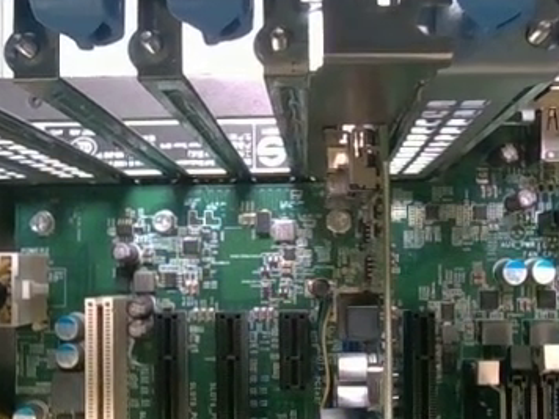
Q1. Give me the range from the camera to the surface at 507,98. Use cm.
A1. 11.2 centimeters.

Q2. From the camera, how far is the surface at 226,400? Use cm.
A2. 20.2 centimeters.

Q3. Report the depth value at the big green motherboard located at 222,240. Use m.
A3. 0.209 meters.

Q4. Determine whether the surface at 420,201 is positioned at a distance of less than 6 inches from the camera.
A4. No.

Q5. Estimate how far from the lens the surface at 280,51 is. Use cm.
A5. 10.1 centimeters.

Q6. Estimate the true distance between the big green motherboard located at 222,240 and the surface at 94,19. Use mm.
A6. 123 millimeters.

